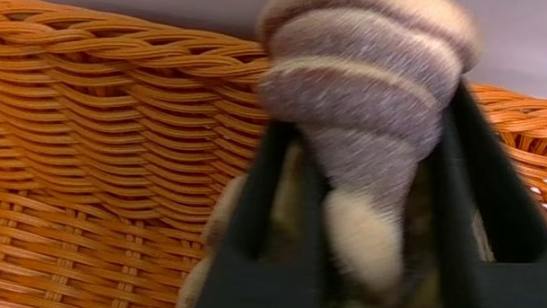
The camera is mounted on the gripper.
Estimate how far from the lens the roll located at [366, 49] is.
a: 96 mm b: 47 mm
a
Give me the range from the camera to the surface at [13, 82].
a: 84 mm b: 175 mm
b
Depth of the surface at [351, 157] from the viewer?
a: 194 mm b: 47 mm c: 96 mm
c
I'm trying to figure out how much farther back the surface at [61, 277] is than the surface at [56, 114]. Any idea?
a: 18 mm b: 31 mm
b
camera to the surface at [241, 28] distance pls
a: 372 mm b: 172 mm
b
Camera-wise, the surface at [174, 9] or the surface at [542, 2], which is closer?
a: the surface at [174, 9] b: the surface at [542, 2]
b
